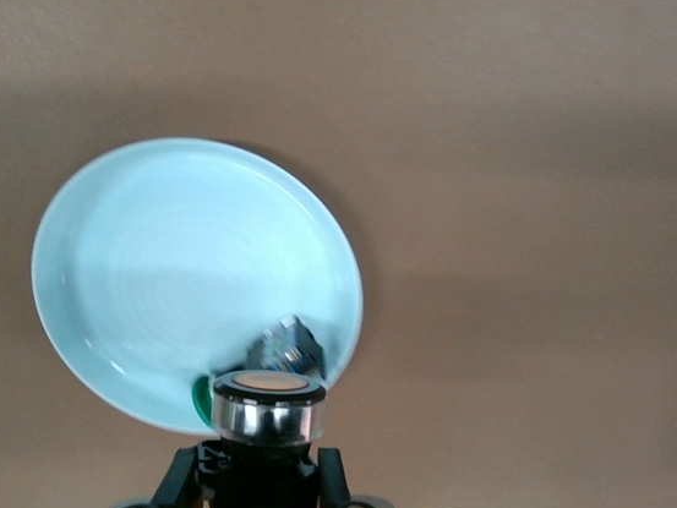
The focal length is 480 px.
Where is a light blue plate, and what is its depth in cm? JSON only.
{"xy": [178, 246], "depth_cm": 27.0}
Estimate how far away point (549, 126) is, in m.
0.239
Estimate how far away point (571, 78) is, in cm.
22.9
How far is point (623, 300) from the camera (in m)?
0.281
